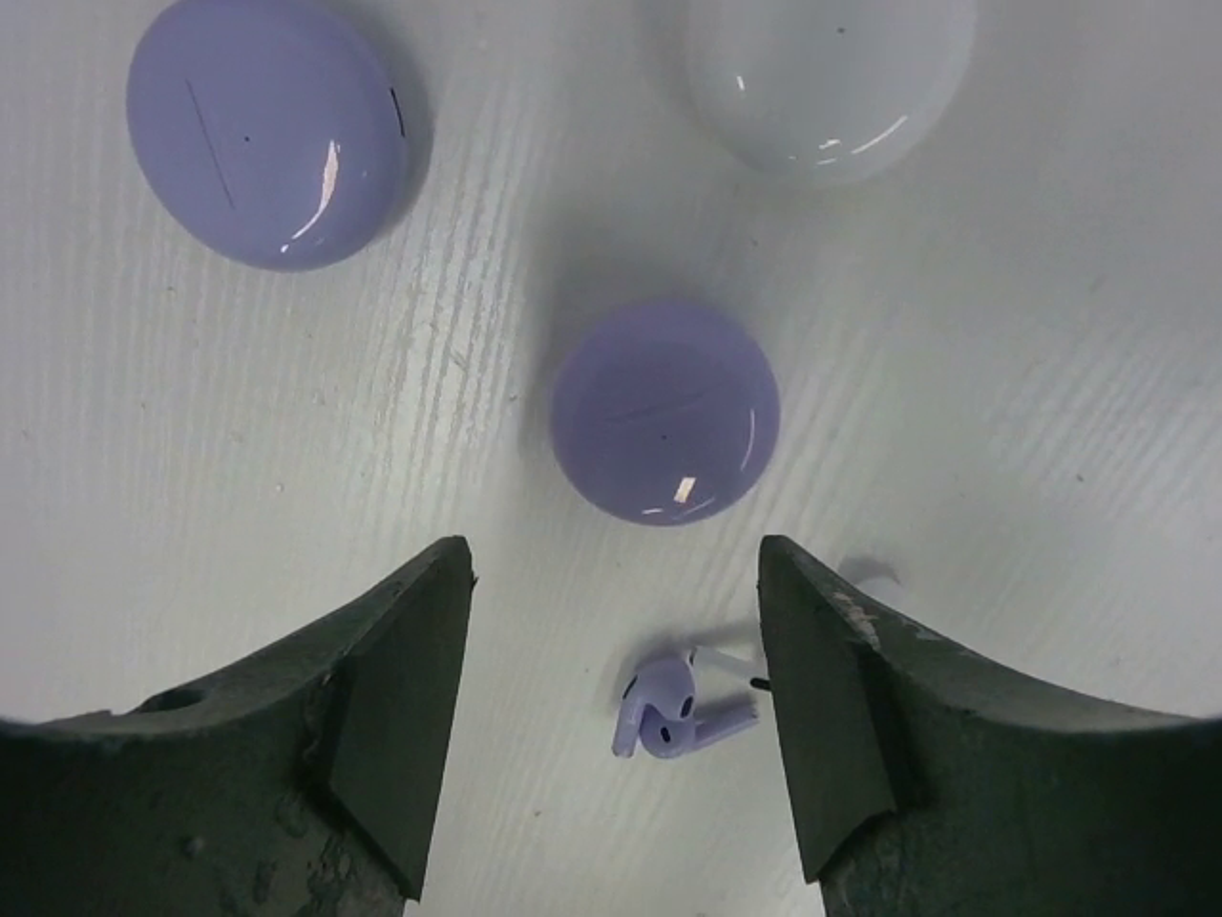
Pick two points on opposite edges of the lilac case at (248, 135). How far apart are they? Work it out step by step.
Actual size ~ 4.8 cm
Opposite edges: (130, 135), (403, 135)
Apparent size = 403 - 130 = 273 px
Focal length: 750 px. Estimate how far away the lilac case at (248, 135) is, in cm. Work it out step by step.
Depth = focal length * actual size / apparent size = 750 * 4.8 / 273 = 13.2 cm
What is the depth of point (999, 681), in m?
0.08
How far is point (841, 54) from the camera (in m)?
0.13
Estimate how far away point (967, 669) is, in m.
0.08
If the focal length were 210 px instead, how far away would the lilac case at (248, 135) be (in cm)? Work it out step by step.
Depth = focal length * actual size / apparent size = 210 * 4.8 / 273 = 3.7 cm
